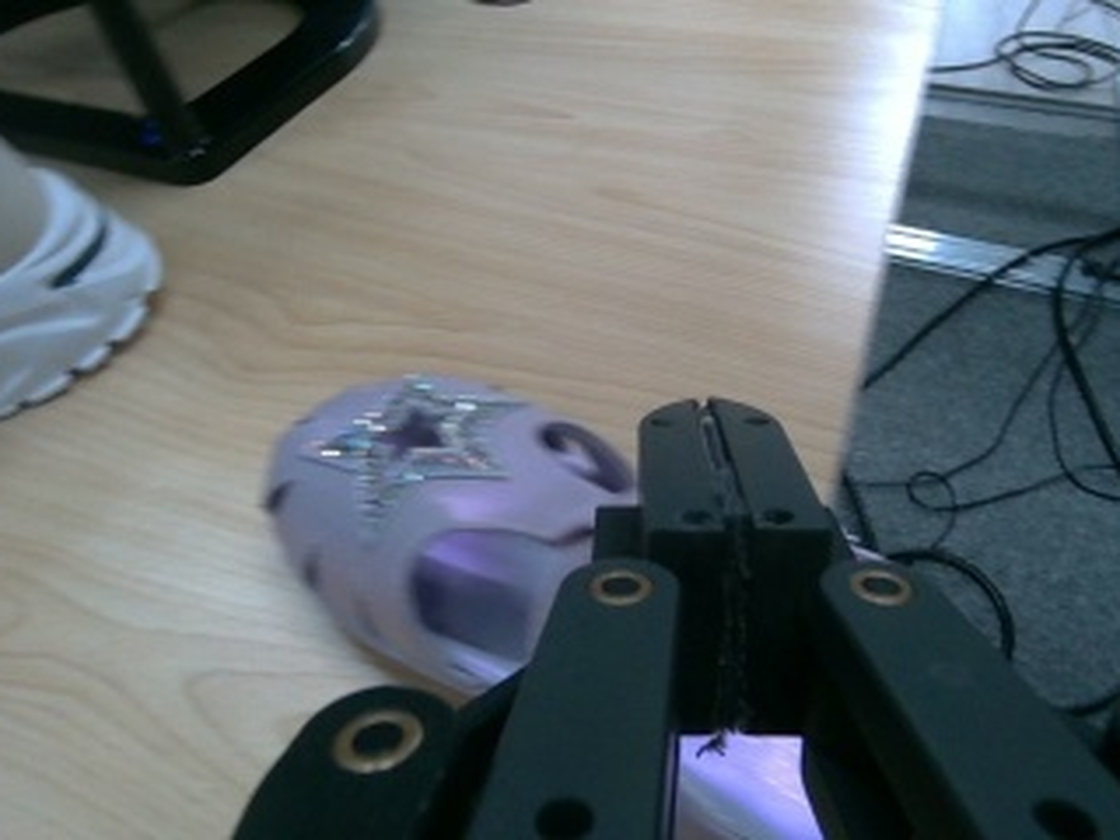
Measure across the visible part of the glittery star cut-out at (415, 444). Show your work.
Actual span ≈ 4.0 cm
Edges: (349, 469), (520, 405)
Span in pixels = √((520 - 349)² + (469 - 405)²) = 183 px
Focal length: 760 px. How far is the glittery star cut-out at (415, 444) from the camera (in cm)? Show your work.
Depth = focal length × actual span / span in pixels = 760 × 4.0 / 183 = 16.6 cm
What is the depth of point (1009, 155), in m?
1.413
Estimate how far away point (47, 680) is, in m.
0.185
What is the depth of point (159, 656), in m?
0.189
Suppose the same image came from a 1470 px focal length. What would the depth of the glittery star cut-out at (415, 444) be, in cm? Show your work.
Depth = focal length × actual span / span in pixels = 1470 × 4.0 / 183 = 32.1 cm
